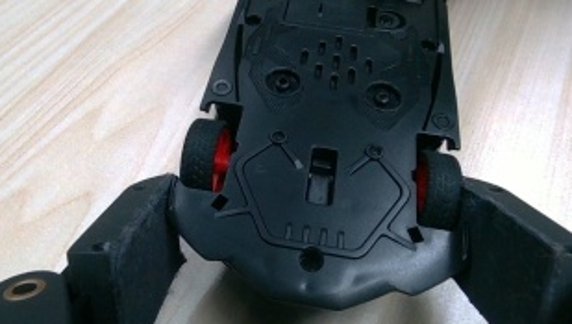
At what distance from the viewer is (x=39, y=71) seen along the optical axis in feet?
0.53

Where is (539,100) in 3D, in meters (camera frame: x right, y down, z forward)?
(0.094, -0.023, 0.151)

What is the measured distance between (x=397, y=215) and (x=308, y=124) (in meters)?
0.03

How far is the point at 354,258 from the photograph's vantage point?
0.249 ft

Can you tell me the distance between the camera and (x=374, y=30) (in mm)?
107

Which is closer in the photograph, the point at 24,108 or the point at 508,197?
the point at 508,197

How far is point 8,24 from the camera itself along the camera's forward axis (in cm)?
17.9

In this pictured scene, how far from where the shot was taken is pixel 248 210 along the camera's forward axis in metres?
0.08

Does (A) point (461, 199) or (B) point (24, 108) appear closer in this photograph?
(A) point (461, 199)

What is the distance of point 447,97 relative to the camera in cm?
9.7

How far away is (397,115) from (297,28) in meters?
0.04

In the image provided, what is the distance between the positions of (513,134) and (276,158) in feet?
0.33

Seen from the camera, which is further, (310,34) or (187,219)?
(310,34)

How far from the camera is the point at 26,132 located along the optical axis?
0.15 m

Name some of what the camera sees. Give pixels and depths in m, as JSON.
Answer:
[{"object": "upturned black plastic toy car", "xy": [328, 126], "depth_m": 0.091}]

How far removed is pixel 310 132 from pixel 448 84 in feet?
0.12

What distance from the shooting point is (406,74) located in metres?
0.10

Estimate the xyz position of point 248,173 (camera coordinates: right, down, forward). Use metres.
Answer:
(-0.008, 0.002, 0.084)
